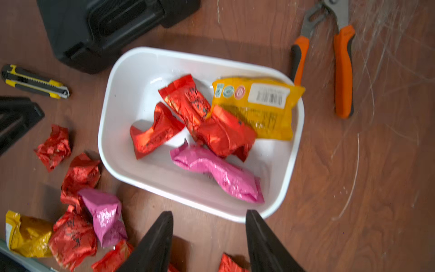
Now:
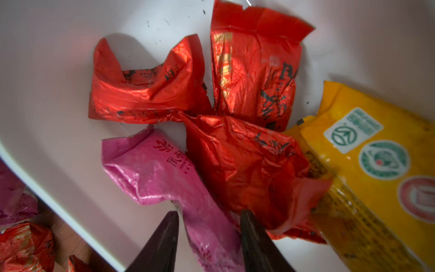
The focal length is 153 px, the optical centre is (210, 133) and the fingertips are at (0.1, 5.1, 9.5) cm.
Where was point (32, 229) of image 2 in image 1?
[127, 244]
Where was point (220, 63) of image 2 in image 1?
[172, 103]
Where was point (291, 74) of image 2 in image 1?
[194, 89]
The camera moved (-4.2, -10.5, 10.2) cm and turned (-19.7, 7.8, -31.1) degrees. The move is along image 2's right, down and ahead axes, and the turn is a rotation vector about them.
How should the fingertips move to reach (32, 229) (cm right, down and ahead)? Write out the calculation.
Match in image 1: (127, 244)
Lens distortion: small
With the camera's turn undone = (127, 244) rotated by (19.7, -7.8, 31.1) degrees = (78, 128)
Disparity in y = 128 − 229 = -101 px
Pixels from centre = 128 − 133 = -5 px
Depth = (focal length × move down − pixels from centre × move ahead) / disparity = (153 × (-10.5) − (-5) × 10.2) / (-101) = (-1606.5 − (-51)) / (-101) = -1555.5 / (-101) = 15.4 cm
Right of the camera ≈ -18.1 cm
Down from the camera ≈ 9.1 cm
From the fingertips = (right, down, depth) − fingertips = (-18.1, 9.1, 15.4) − (0.1, 5.1, 9.5) = (-18.2, 4.0, 5.9) cm
Between the fingers? no
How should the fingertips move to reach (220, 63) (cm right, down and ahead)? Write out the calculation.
Match in image 1: (172, 103)
Lens distortion: small
With the camera's turn undone = (172, 103) rotated by (19.7, -7.8, 31.1) degrees = (183, 16)
Disparity in y = 16 − 63 = -47 px
Pixels from centre = 16 − 133 = -117 px
Depth = (focal length × move down − pixels from centre × move ahead) / disparity = (153 × (-10.5) − (-117) × 10.2) / (-47) = (-1606.5 − (-1193.4)) / (-47) = -413.1 / (-47) = 8.8 cm
Right of the camera ≈ 0.6 cm
Down from the camera ≈ -3.7 cm
From the fingertips = (right, down, depth) − fingertips = (0.6, -3.7, 8.8) − (0.1, 5.1, 9.5) = (0.5, -8.8, -0.7) cm
Between the fingers? no
